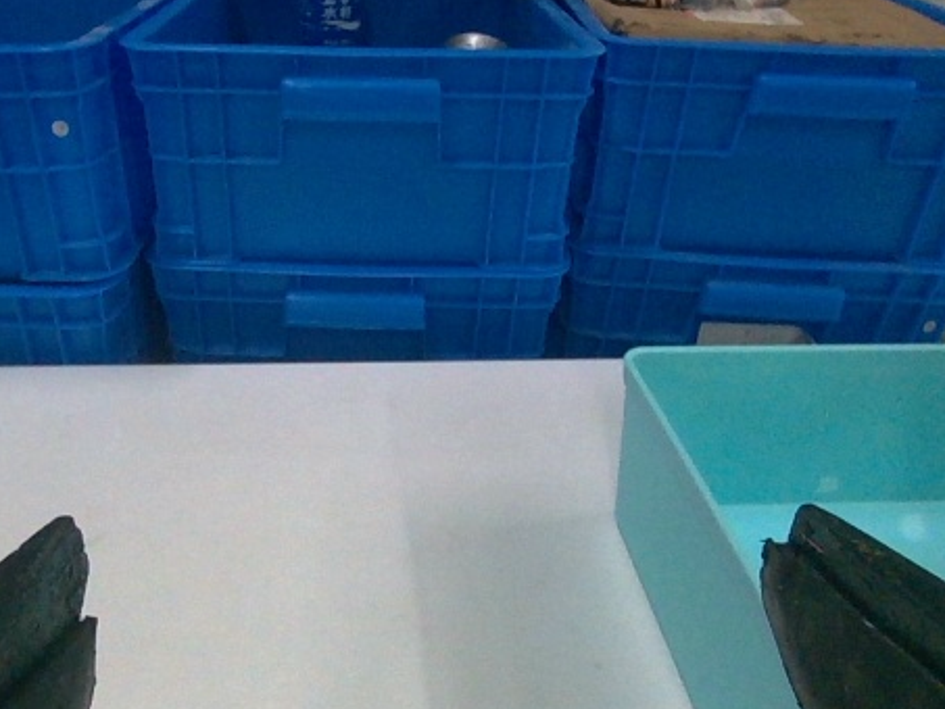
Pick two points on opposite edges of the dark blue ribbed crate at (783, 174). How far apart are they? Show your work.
True span ≈ 16.0 cm
Opposite edges: (780, 257), (790, 45)
Span in pixels = sqrt((790 - 780)^2 + (257 - 45)^2) = 212 px
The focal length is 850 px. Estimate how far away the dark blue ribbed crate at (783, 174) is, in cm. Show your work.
Distance = focal length * true span / span in pixels = 850 * 16.0 / 212 = 64.2 cm
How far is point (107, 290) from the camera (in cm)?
58.9
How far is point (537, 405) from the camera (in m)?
0.557
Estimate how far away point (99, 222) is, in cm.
56.9
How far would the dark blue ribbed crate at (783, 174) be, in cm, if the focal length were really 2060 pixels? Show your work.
Distance = focal length * true span / span in pixels = 2060 * 16.0 / 212 = 155.5 cm
